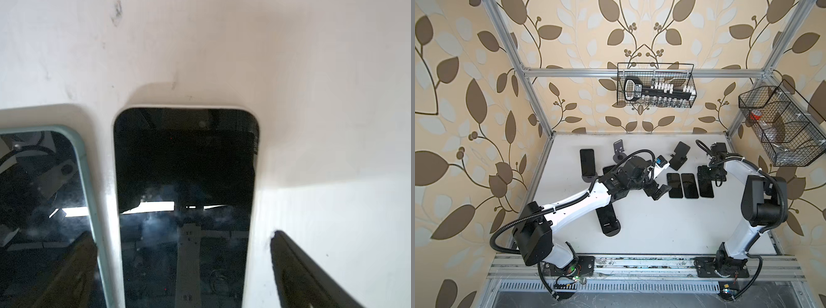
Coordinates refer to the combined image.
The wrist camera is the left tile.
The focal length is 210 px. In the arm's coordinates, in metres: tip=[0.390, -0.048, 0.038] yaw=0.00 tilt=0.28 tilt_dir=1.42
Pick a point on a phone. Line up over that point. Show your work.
Phone: at (185, 168)
Going straight down, the gripper lands at: (179, 215)
Error right in the picture ≈ 0.003 m
Error up in the picture ≈ 0.026 m
Picture right, in the arm's axes = (cos(yaw), sin(yaw)) = (cos(0.00), sin(0.00)) = (1.000, 0.000)
Picture up, in the arm's axes = (-sin(yaw), cos(yaw)) = (0.000, 1.000)
Move = error right * picture right + error up * picture up = 0.003 * (1.000, 0.000) + 0.026 * (0.000, 1.000) = (0.003, 0.026) m
Goal = tip + move = (0.390, -0.048) + (0.003, 0.026) = (0.393, -0.022) m
Distance to move = sqrt(0.003^2 + 0.026^2) = 0.026 m
Already lined up (within 0.02 m)? 0.026 >= 0.02, so no
